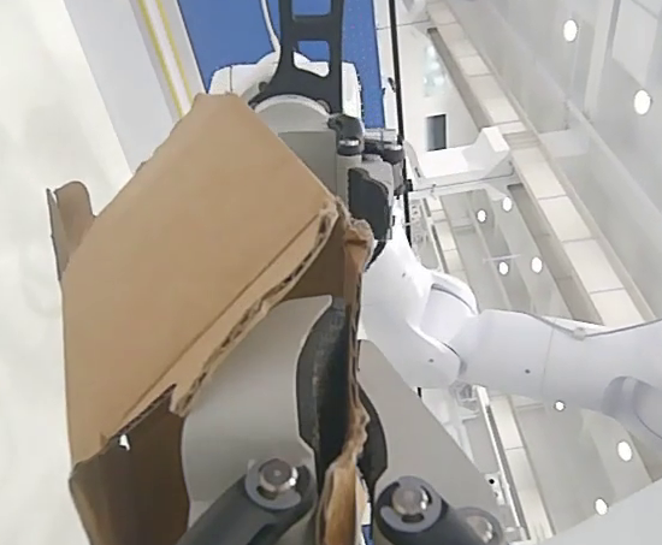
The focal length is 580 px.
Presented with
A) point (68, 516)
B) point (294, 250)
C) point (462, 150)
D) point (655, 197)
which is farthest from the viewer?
point (462, 150)

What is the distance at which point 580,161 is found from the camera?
6.305 metres

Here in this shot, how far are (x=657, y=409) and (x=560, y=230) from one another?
6054mm

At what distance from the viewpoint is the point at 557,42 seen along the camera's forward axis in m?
6.511

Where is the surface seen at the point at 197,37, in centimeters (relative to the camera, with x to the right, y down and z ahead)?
(-65.8, -115.7, 302.4)

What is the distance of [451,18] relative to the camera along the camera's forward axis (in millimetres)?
7412

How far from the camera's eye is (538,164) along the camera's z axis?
6.691 m

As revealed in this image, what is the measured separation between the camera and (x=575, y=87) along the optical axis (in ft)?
20.795

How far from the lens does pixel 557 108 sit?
6641 millimetres

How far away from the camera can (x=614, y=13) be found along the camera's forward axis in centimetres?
557.4

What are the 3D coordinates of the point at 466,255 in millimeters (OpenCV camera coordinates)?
(1580, -192, 6767)

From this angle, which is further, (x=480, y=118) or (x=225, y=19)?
(x=480, y=118)

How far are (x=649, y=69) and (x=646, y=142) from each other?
0.639 metres

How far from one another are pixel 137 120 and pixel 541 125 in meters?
5.591

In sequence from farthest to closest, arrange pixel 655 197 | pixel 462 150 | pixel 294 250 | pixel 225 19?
pixel 462 150
pixel 655 197
pixel 225 19
pixel 294 250

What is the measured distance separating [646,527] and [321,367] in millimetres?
400

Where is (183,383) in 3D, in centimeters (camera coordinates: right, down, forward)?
(-2.7, 2.0, 10.4)

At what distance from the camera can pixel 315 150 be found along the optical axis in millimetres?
247

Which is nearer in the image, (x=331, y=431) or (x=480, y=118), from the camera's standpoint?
(x=331, y=431)

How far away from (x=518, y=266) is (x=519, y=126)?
167.8cm

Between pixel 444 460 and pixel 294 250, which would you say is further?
pixel 294 250

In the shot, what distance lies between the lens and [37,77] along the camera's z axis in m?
0.448

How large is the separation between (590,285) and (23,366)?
5.944 metres
